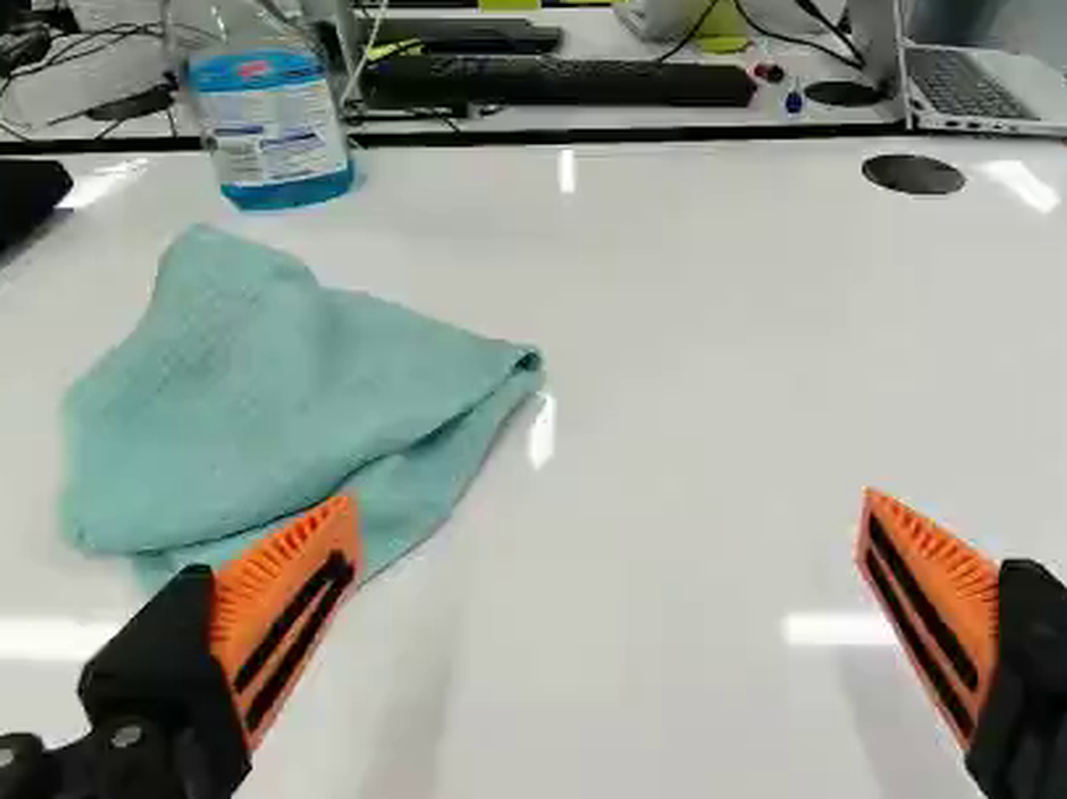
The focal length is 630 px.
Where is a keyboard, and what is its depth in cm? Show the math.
Pixel: (553, 82)
Edges: (361, 80), (752, 80)
Apparent size = 752 - 361 = 391 px
Actual size ≈ 43.9 cm
Depth = focal length * actual size / apparent size = 630 * 43.9 / 391 = 70.7 cm
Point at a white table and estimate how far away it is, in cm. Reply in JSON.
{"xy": [842, 350], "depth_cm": 37.3}
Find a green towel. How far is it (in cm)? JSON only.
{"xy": [277, 403], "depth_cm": 30.0}
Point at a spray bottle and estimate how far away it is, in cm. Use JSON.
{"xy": [256, 45], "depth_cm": 44.5}
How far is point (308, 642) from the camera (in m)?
0.15
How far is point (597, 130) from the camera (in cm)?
66.3
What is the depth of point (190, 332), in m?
0.32
